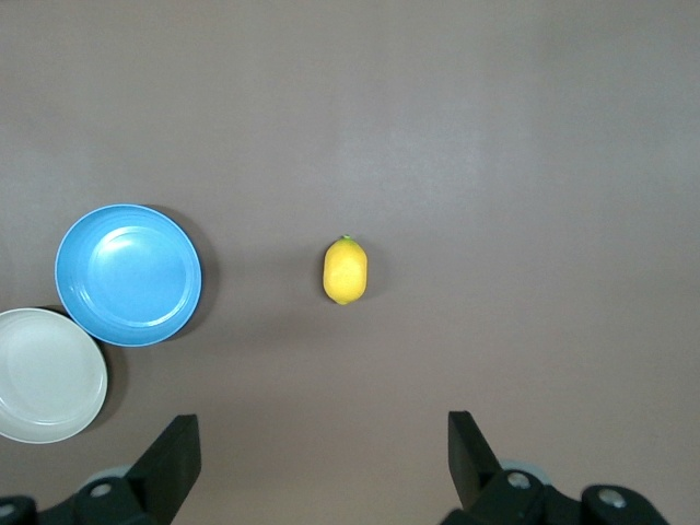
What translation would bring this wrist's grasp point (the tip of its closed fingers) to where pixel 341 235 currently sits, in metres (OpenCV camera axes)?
(-0.004, -0.100, 0.437)

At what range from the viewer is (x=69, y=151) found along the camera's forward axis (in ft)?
1.90

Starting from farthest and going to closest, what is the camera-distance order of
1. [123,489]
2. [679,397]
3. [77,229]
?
[679,397] → [77,229] → [123,489]

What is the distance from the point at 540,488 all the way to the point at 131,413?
667 mm

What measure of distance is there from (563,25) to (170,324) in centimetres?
68.2

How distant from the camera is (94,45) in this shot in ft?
1.84

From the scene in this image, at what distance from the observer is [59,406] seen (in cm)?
61.4

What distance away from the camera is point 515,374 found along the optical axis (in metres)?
0.63

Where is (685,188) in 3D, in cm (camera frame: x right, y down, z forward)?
(47.7, -10.9, 60.1)

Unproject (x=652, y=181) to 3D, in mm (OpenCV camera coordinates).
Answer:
(428, -119, 599)

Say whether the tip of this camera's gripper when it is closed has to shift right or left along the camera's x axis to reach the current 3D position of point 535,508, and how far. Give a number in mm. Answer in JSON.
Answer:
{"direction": "right", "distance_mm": 52}

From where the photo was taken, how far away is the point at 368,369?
24.61 inches

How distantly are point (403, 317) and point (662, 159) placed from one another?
0.43 meters

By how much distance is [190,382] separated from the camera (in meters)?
0.62

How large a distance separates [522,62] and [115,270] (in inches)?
24.96

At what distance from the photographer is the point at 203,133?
0.58 meters

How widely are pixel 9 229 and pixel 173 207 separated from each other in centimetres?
23.4

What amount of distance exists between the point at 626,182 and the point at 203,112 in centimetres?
60.1

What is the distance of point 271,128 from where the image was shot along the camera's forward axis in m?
0.58

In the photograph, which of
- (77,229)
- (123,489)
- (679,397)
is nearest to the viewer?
(123,489)

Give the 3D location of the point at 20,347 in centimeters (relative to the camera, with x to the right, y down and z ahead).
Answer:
(-47.8, 11.9, 60.3)

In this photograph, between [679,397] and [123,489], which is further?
[679,397]

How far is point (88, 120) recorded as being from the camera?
1.883ft

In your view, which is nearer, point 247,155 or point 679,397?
point 247,155

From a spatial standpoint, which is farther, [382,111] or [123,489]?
[382,111]

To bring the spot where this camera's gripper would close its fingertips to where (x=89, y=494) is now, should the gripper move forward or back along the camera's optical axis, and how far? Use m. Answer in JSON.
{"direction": "back", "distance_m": 0.063}

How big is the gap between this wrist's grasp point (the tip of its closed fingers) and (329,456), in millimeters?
532
